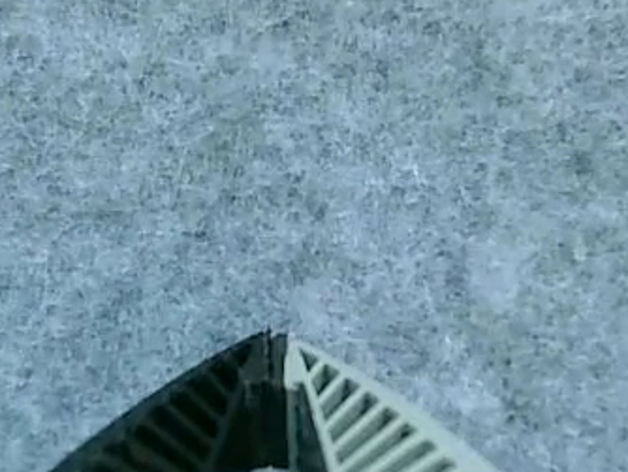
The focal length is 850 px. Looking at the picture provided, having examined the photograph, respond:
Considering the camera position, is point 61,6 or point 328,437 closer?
point 328,437

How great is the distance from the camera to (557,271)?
13.0 centimetres

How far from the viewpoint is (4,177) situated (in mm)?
135

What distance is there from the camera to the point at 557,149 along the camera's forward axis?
0.131 m

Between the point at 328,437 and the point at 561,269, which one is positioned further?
the point at 561,269

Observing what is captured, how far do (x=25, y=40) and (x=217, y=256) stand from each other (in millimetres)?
47

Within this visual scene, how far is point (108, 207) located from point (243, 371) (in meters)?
0.036

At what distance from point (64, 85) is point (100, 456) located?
0.065 m

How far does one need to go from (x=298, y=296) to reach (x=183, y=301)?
0.018m

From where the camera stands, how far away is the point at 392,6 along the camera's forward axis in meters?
0.134

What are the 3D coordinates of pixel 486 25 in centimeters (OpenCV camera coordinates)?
(2.7, -3.3, 13.3)

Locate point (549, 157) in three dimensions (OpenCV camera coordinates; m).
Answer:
(0.037, -0.012, 0.131)

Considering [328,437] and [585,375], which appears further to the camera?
[585,375]

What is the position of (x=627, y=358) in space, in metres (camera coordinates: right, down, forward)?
(0.047, 0.018, 0.129)

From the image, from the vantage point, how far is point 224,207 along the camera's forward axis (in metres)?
0.133

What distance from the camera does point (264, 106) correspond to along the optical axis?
134mm

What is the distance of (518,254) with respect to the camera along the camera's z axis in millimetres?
131

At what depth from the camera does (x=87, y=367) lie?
0.132 metres

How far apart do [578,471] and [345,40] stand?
0.075 meters

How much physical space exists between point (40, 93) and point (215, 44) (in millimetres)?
29

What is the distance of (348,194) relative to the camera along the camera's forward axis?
0.133m
